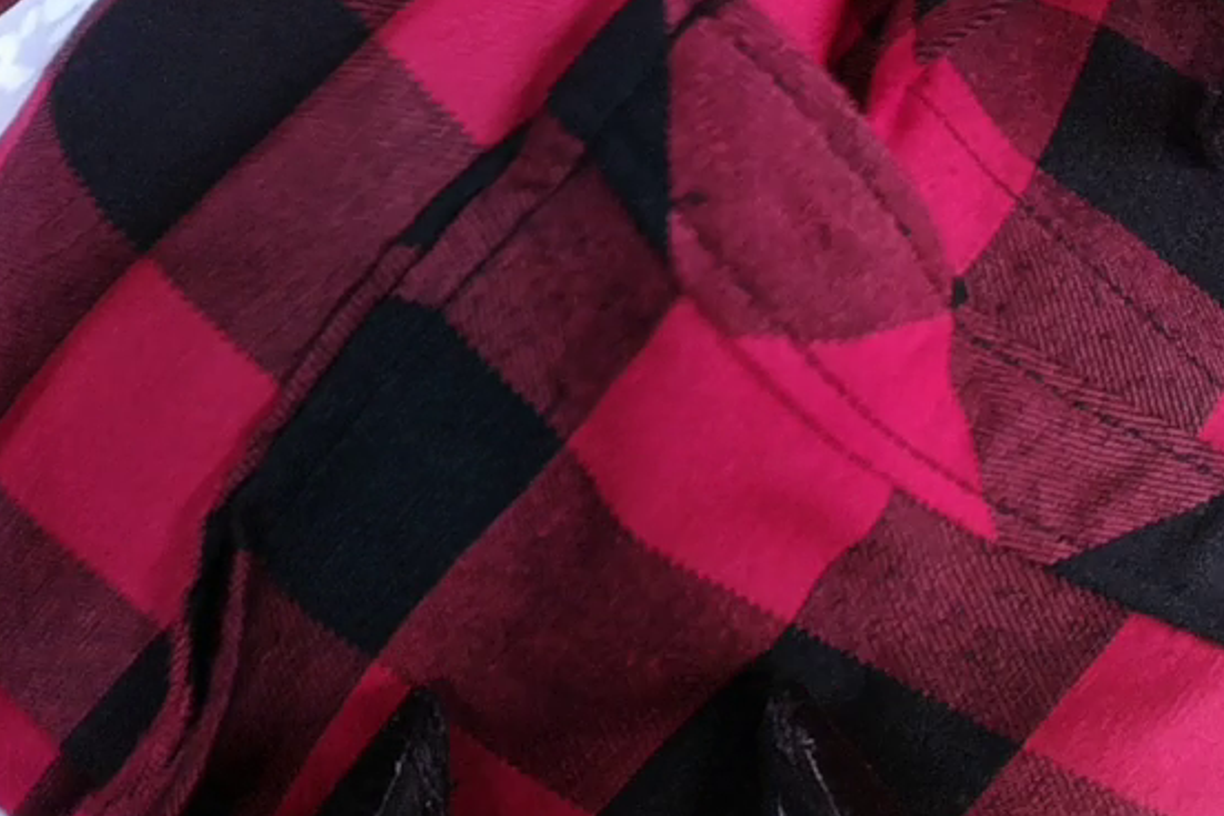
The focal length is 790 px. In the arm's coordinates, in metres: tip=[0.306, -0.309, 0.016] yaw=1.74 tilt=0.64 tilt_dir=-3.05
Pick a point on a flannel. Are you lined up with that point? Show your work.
Flannel: at (588, 269)
Where the gripper would land if it went straight down: (603, 719)
Offset right in the image ≈ -0.001 m
Offset up in the image ≈ 0.057 m
Image right, in the arm's axes = (cos(yaw), sin(yaw)) = (cos(1.74), sin(1.74)) = (-0.168, 0.986)
Image up, in the arm's axes = (-sin(yaw), cos(yaw)) = (-0.986, -0.168)
Move = offset right × image right + offset up × image up = -0.001 × (-0.168, 0.986) + 0.057 × (-0.986, -0.168) = (-0.056, -0.011) m
Goal = tip + move = (0.306, -0.309) + (-0.056, -0.011) = (0.250, -0.320) m
Distance to move = √((-0.056)² + (-0.011)²) = 0.057 m
Lined up (within 0.02 m)? 0.057 ≥ 0.02, so no
